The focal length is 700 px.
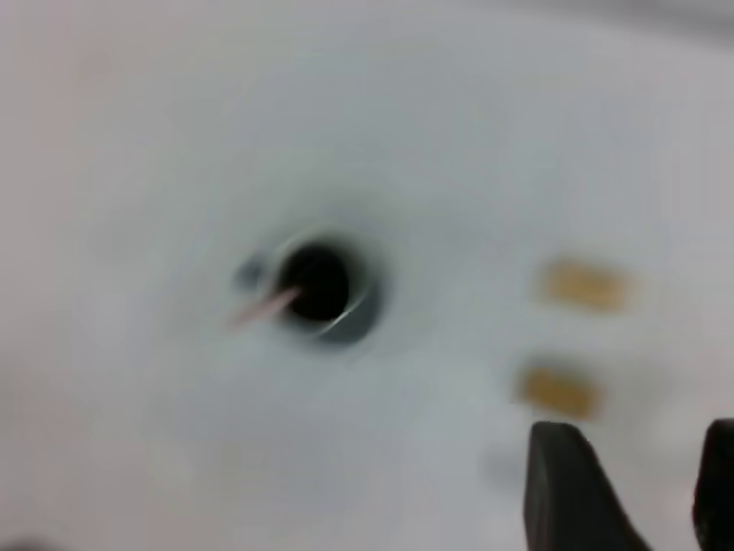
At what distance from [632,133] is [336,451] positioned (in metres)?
0.382

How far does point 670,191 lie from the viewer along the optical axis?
0.605 metres

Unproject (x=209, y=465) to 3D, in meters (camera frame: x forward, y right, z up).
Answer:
(0.625, -0.135, -0.164)

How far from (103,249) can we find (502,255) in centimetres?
38.0

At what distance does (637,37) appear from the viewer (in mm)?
636

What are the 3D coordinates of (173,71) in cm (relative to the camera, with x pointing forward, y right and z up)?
(70.3, -18.8, 21.0)

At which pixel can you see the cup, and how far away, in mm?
(321,287), 610 mm

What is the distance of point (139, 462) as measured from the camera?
0.635 metres

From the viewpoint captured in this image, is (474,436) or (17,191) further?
(17,191)

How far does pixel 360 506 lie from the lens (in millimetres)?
600

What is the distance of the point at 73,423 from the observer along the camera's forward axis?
652 millimetres

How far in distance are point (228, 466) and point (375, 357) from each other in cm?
16.2

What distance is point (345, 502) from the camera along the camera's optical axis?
60.2 centimetres

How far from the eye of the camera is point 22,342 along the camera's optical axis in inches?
26.58

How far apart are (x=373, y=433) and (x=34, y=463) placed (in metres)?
0.316

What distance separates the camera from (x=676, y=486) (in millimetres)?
565
